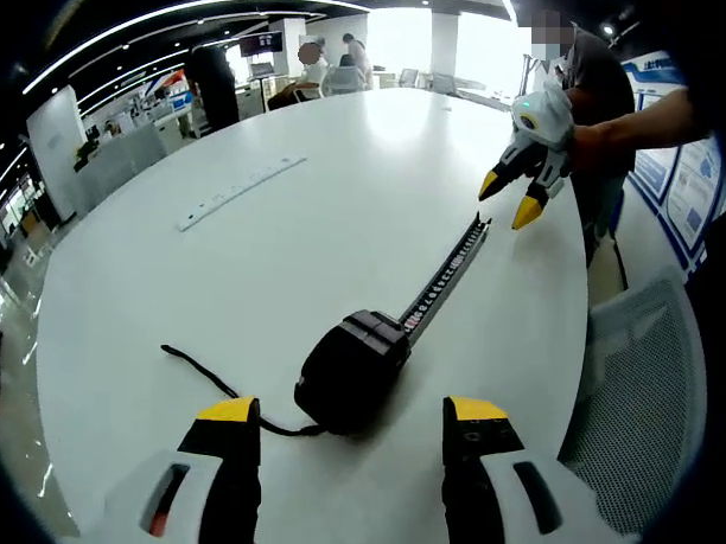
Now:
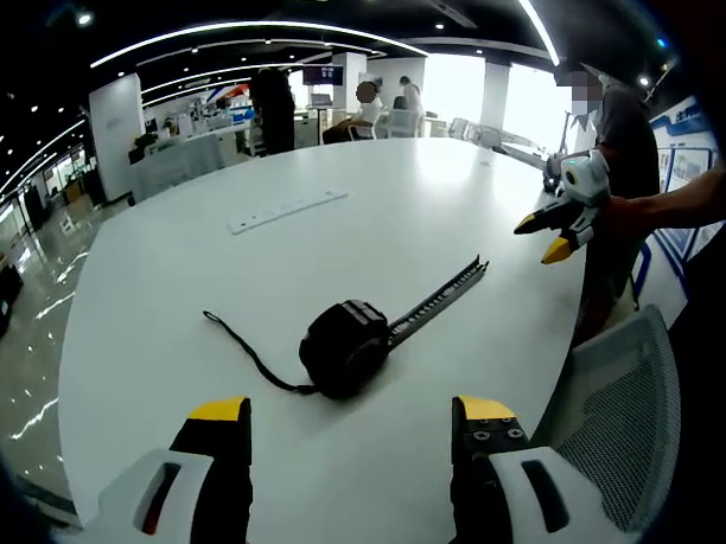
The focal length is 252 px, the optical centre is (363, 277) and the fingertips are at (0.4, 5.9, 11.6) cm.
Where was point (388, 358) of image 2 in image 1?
[405, 366]
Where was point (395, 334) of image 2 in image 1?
[409, 333]
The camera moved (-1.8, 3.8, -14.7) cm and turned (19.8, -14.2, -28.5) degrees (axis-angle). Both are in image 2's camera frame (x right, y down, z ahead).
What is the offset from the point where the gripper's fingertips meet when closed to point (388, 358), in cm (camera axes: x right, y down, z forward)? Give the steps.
Match in image 1: (405, 366)
Lens distortion: small
Without the rotation = (405, 366) rotated by (-19.8, 14.2, 28.5) degrees = (400, 520)
Parallax in y = 520 − 358 = 162 px
Pixels from centre = 520 − 277 = 243 px
Depth = (focal length × move down − pixels from centre × move ahead) ÷ parallax = (252 × 3.8 − 243 × (-14.7)) ÷ 162 = (957.6 − (-3572.1)) ÷ 162 = 4529.7 ÷ 162 = 28.0 cm
Right of the camera ≈ 2.8 cm
Down from the camera ≈ 9.4 cm
Offset = (right, down, depth) − fingertips = (2.8, 9.4, 28.0) − (0.4, 5.9, 11.6) = (2.4, 3.5, 16.4) cm
Between the fingers? no
